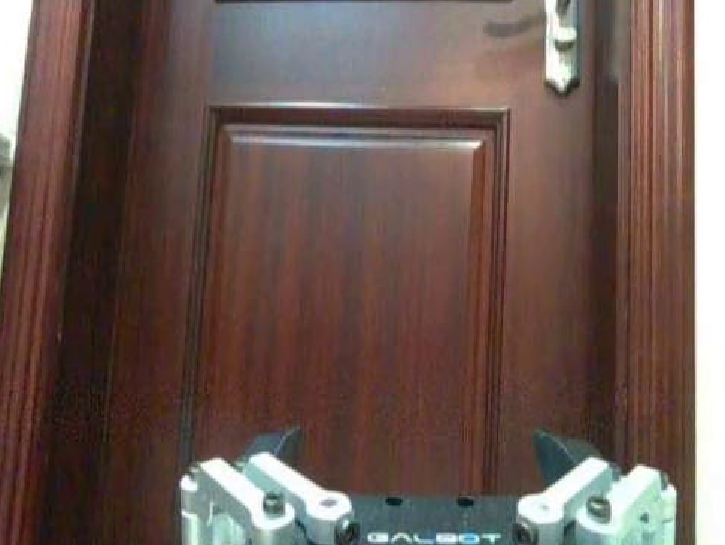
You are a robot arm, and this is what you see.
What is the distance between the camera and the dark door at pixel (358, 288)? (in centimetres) The camera is 67.2 cm from the dark door at pixel (358, 288).
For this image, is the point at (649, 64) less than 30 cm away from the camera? no
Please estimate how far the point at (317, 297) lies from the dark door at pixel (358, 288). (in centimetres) Roughly 5.9 cm in a straight line.
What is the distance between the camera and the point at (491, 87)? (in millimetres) Approximately 668 mm.
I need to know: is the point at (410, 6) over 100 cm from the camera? no
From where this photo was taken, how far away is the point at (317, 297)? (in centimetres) Maybe 68.1 cm.
